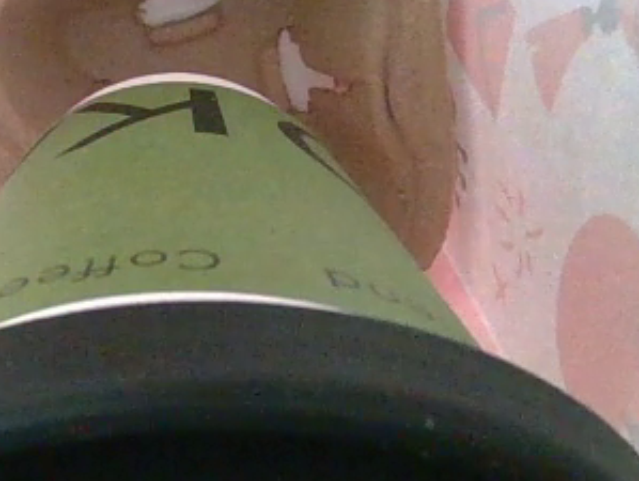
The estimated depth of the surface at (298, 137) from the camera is 0.118 m.
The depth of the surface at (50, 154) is 0.105 m.
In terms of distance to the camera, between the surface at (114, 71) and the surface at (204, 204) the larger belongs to the surface at (114, 71).
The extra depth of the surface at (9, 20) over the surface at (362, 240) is 0.090 m.
